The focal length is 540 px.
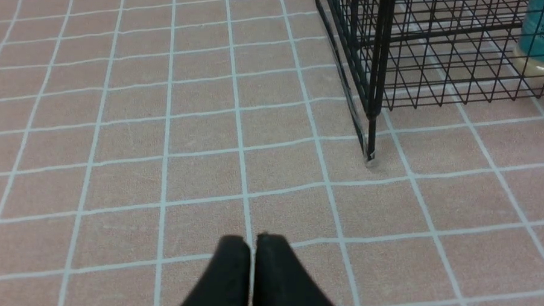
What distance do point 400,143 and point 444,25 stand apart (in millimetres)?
142

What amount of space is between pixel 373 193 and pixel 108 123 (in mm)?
181

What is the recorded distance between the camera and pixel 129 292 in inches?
10.62

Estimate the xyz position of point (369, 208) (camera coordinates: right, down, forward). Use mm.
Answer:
(54, 31, 306)

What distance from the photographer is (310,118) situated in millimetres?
362

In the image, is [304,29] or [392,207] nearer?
[392,207]

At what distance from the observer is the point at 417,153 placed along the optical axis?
1.103ft

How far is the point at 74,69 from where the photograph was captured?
0.410 meters

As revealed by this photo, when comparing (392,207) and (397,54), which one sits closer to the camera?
(392,207)

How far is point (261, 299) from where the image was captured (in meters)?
0.097

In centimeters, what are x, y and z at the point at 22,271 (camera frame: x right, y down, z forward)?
(-13.0, 6.2, 27.9)

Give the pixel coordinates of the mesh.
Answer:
(383, 35)

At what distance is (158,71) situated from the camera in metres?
0.405

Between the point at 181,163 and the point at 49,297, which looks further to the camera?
the point at 181,163

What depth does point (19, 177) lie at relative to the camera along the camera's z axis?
1.078 ft

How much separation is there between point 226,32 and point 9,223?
0.226 m

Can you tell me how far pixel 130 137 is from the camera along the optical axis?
352 mm

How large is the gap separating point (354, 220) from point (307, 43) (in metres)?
0.179
